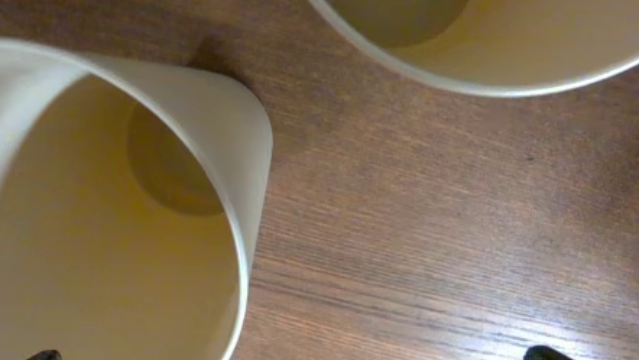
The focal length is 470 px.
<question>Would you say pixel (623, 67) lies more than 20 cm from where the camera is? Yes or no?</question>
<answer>No</answer>
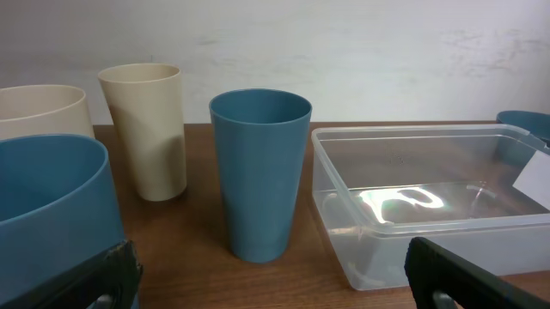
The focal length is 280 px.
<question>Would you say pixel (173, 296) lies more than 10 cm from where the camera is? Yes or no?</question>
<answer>Yes</answer>
